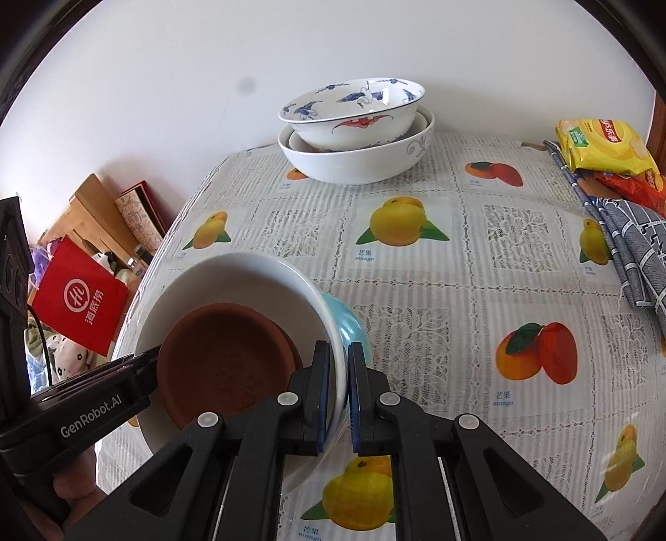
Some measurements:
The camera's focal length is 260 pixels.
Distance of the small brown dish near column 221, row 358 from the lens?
Roughly 4.6 in.
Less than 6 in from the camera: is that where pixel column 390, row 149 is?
No.
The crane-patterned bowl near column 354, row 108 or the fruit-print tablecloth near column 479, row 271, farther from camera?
The crane-patterned bowl.
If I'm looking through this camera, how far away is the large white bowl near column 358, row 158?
Roughly 8.9 in.
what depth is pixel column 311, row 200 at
Roughly 11.6 in.
